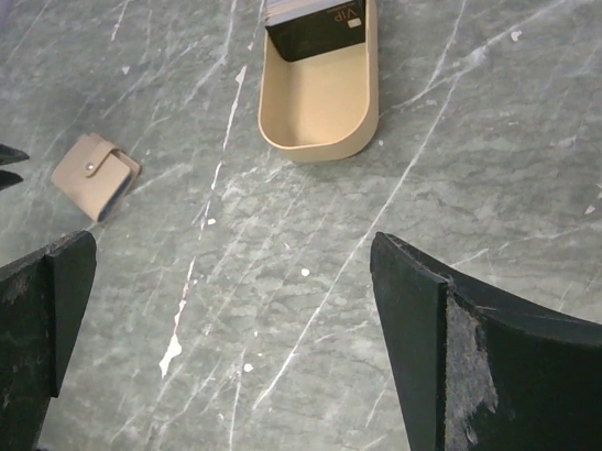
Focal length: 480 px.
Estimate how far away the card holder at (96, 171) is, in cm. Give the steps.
Real size ≈ 8.1 cm
Opposite edges: (75, 201), (116, 147)
Size in the image = √((116 − 75)² + (201 − 147)²) = 68 px
Depth = focal length × real size ÷ size in the image = 480 × 8.1 ÷ 68 = 57.2 cm
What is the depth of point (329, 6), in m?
0.42
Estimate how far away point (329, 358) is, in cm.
38.1
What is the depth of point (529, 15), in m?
0.40
